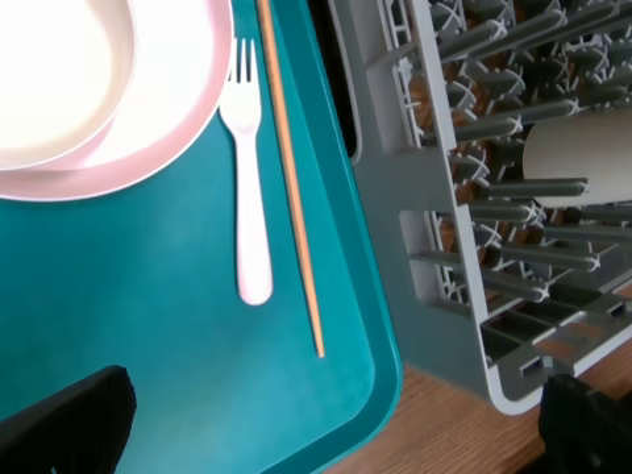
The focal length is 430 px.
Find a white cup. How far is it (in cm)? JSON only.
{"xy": [601, 149], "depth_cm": 27.9}
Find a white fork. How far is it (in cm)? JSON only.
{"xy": [250, 198], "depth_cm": 26.3}
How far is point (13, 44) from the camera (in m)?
0.21
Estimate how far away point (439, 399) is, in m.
0.36
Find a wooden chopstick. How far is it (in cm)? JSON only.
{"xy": [291, 198], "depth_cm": 28.1}
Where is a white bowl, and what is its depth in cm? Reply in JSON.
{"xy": [7, 66], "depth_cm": 20.8}
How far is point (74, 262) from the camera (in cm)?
23.2
